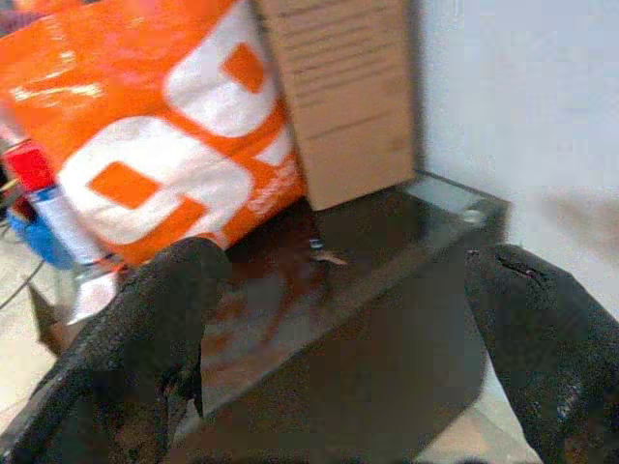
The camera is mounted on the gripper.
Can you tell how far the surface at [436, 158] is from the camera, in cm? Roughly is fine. 64
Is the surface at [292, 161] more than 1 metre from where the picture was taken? no
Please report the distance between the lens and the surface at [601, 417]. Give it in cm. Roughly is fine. 6
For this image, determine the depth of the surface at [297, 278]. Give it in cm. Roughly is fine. 51
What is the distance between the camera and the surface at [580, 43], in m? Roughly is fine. 0.40
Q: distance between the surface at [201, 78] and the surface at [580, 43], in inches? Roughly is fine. 16
